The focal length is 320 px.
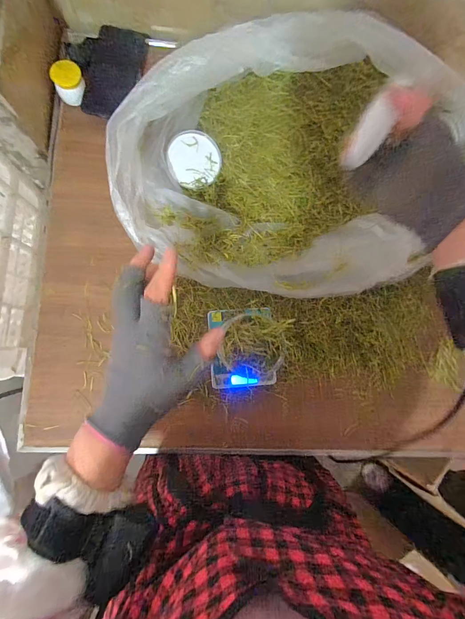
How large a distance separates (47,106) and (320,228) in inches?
19.45

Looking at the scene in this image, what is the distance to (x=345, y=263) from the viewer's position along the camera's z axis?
0.471 meters

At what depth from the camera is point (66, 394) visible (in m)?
0.489

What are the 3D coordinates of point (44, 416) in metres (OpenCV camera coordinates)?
(-0.285, 0.163, 0.483)

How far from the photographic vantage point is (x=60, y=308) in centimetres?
50.0

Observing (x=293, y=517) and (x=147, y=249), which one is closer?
(x=147, y=249)

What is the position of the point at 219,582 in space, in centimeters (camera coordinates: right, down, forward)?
(-0.7, 15.9, 18.5)

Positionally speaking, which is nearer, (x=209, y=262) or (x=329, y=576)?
(x=329, y=576)

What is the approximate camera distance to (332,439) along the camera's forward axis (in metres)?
0.534

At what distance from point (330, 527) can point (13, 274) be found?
0.573 m

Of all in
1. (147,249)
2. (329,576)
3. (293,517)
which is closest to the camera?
(329,576)

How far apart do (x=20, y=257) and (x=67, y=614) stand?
478 mm

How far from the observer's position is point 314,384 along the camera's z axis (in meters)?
0.539

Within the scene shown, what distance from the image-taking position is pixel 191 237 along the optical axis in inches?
19.08

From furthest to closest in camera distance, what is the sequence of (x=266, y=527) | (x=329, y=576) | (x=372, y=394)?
(x=372, y=394) > (x=266, y=527) > (x=329, y=576)

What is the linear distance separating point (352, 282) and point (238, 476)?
0.311m

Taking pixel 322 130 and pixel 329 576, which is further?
pixel 322 130

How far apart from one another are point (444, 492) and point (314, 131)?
114.2 centimetres

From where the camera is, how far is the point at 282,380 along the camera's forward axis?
528 millimetres

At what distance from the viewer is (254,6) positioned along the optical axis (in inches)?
20.07

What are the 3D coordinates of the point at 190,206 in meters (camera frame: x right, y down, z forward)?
(-0.066, -0.160, 0.493)

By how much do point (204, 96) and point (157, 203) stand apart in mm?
179

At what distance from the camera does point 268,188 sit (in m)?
0.521
